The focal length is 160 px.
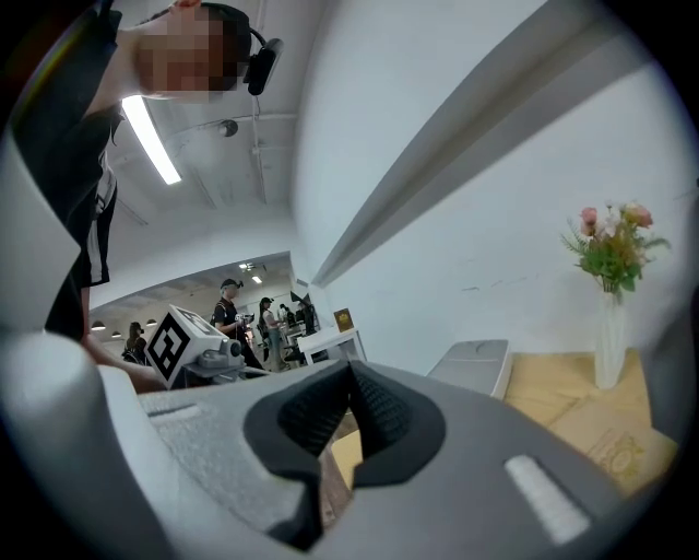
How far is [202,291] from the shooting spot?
3.75m

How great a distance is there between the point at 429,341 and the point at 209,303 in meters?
5.29

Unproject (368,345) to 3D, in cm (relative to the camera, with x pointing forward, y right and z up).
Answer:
(156.8, 18.8, -67.9)

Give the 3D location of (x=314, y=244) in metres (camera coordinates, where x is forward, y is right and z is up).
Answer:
(1.921, -0.427, 0.391)

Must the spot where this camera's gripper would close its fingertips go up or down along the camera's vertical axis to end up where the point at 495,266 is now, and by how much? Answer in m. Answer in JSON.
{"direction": "up", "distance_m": 0.089}

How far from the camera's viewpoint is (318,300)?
2739 mm

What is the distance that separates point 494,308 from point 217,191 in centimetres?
363.1

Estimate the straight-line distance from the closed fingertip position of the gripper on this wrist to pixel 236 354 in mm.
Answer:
156

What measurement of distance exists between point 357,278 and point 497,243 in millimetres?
1109

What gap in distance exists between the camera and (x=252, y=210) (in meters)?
2.75

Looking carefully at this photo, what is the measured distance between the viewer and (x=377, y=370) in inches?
3.64

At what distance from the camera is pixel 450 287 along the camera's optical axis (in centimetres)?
63.4

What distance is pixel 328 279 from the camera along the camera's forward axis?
7.550 ft

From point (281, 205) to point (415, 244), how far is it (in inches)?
117.47

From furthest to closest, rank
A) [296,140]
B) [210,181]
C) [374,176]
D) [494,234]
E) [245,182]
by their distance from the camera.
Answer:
[245,182], [210,181], [296,140], [374,176], [494,234]

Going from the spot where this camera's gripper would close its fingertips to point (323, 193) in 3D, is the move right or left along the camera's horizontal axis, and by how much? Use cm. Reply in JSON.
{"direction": "left", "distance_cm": 20.5}

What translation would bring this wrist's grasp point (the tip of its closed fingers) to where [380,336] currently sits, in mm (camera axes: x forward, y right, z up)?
(1207, 264, -440)

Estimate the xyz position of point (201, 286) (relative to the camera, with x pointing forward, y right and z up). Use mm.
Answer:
(3759, -4227, -254)

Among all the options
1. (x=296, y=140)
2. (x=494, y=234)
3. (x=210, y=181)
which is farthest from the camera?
(x=210, y=181)

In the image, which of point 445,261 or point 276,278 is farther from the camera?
point 276,278

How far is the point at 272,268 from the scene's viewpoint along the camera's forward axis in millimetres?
4821

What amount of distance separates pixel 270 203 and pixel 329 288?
6.822 feet

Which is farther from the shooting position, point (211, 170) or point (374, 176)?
point (211, 170)

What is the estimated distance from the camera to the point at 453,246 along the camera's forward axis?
582 millimetres

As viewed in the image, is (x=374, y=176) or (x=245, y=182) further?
(x=245, y=182)

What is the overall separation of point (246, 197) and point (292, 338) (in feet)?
9.61

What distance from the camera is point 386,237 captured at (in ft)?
3.16
